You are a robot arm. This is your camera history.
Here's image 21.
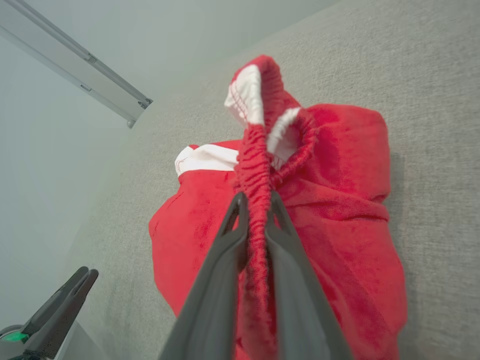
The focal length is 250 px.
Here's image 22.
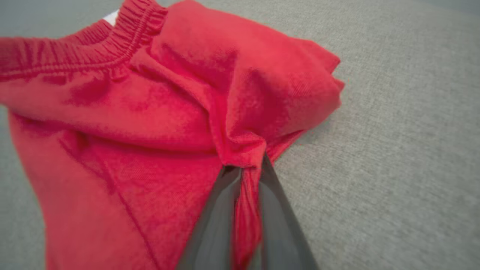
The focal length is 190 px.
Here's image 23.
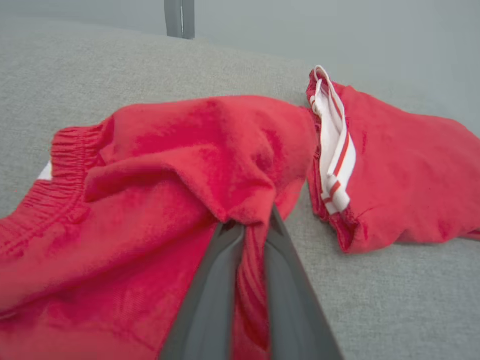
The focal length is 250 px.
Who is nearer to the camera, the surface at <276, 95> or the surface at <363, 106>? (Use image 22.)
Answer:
The surface at <276, 95>
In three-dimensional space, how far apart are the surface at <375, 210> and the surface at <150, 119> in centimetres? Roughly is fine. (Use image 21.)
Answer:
47 cm
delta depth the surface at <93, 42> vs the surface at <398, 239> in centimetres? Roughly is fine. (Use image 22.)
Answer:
6 cm
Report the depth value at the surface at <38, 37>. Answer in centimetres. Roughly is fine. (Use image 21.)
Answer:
82 cm
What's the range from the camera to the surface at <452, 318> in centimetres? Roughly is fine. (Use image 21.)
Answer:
10 cm
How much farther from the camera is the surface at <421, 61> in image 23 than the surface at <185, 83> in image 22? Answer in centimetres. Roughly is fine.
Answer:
47 cm
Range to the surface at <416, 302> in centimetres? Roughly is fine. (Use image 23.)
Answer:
15 cm
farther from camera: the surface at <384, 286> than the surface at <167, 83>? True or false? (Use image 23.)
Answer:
False
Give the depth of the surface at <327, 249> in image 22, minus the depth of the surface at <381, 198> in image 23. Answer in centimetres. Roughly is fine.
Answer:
-9 cm
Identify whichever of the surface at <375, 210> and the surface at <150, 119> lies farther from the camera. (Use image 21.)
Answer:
The surface at <150, 119>
